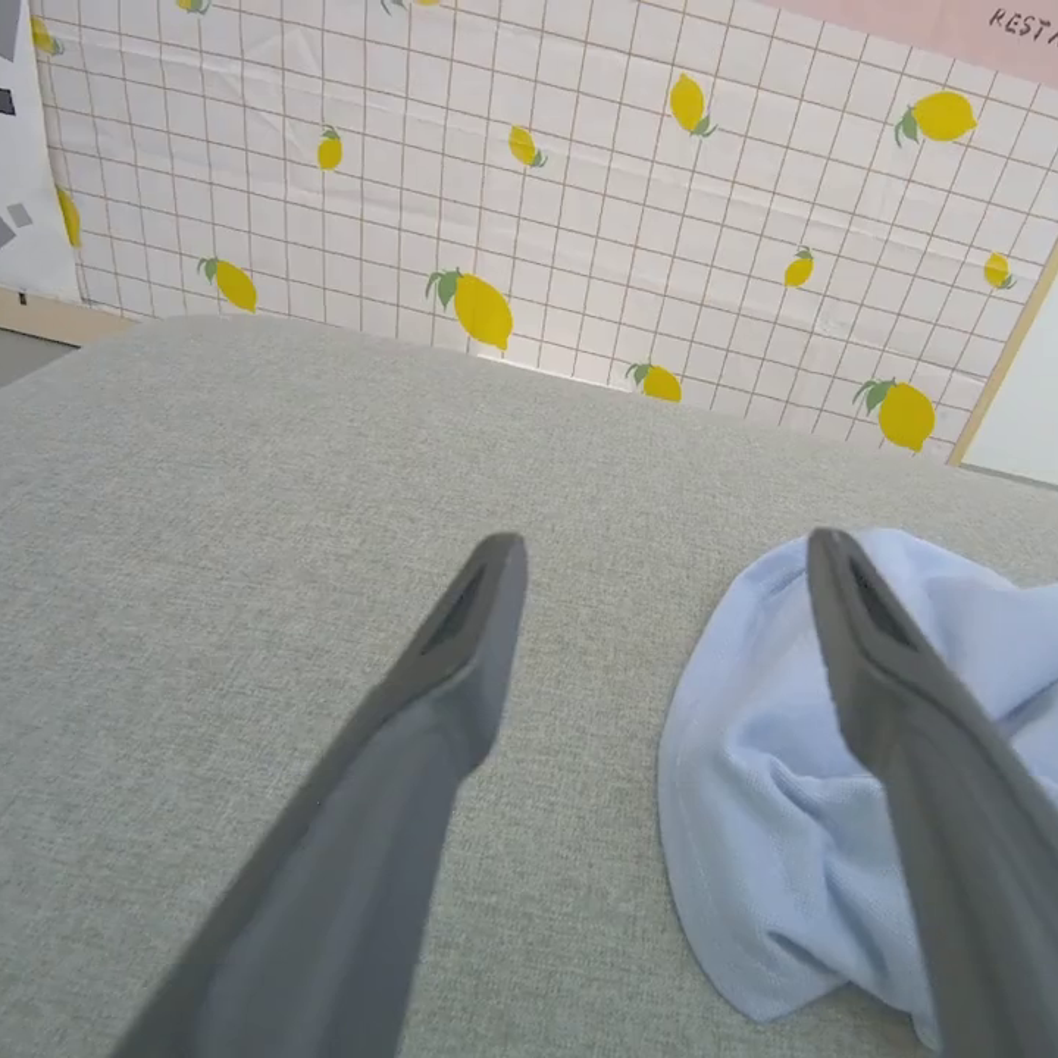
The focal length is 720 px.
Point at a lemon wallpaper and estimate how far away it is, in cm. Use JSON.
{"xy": [709, 203], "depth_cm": 86.7}
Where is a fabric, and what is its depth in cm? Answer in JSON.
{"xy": [56, 629], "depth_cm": 22.4}
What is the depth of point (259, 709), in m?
0.213
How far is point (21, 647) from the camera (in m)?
0.216
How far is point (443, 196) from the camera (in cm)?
89.3
